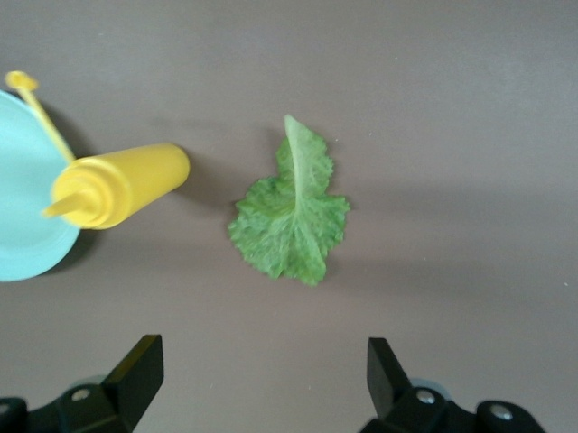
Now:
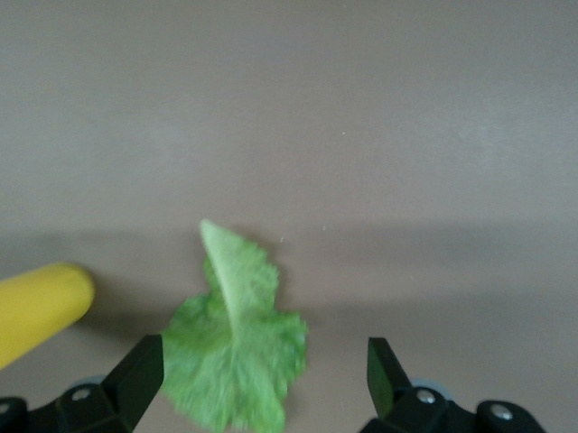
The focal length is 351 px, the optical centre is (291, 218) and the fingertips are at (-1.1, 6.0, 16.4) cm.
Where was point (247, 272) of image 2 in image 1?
[312, 159]
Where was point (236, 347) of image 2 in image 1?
[296, 216]
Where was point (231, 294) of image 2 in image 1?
[299, 174]
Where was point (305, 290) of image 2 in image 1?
[349, 181]
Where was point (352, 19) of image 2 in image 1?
out of view
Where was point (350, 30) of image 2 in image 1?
out of view
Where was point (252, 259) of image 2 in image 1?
[317, 150]
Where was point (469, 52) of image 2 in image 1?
out of view
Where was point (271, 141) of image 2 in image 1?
[338, 58]
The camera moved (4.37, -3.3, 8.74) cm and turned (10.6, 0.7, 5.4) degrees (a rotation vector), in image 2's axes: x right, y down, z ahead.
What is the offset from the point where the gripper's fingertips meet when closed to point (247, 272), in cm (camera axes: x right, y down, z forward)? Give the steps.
Same point in image 1: (312, 159)
Lens distortion: small
With the camera's turn undone = (312, 159) rotated by (-10.6, -0.7, -5.4) degrees = (305, 223)
Disparity in x = 305 - 247 = 58 px
Pixels from centre = 305 - 291 = 14 px
Depth = (focal length × move right - pixels from centre × move ahead) / disparity = (351 × 4.37 - 14 × 8.74) / 58 = (1533.87 - 122.36) / 58 = 1411.51 / 58 = 24.3 cm
Right of the camera = (x - centre x) × depth / focal length = (247 - 291) × 24.3 / 351 = -3.0 cm
Down from the camera = (y - centre y) × depth / focal length = (272 - 218) × 24.3 / 351 = 3.7 cm
From the fingertips = (right, down, depth) - fingertips = (-3.0, 3.7, 24.3) - (-1.1, 6.0, 16.4) = (-1.9, -2.3, 7.9) cm
Would the fingertips close on that exact spot? no
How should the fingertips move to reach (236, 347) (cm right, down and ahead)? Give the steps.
Same point in image 1: (296, 216)
Lens distortion: small
With the camera's turn undone = (296, 216) rotated by (-10.6, -0.7, -5.4) degrees = (295, 281)
Disparity in y = 281 - 347 = -66 px
Pixels from centre = 281 - 218 = 63 px
Depth = (focal length × move down - pixels from centre × move ahead) / disparity = (351 × (-3.3) - 63 × 8.74) / (-66) = (-1158.3 - 550.62) / (-66) = -1708.92 / (-66) = 25.9 cm
Right of the camera = (x - centre x) × depth / focal length = (236 - 291) × 25.9 / 351 = -4.1 cm
Down from the camera = (y - centre y) × depth / focal length = (347 - 218) × 25.9 / 351 = 9.5 cm
From the fingertips = (right, down, depth) - fingertips = (-4.1, 9.5, 25.9) - (-1.1, 6.0, 16.4) = (-3.0, 3.5, 9.5) cm
Would the fingertips close on that exact spot? no
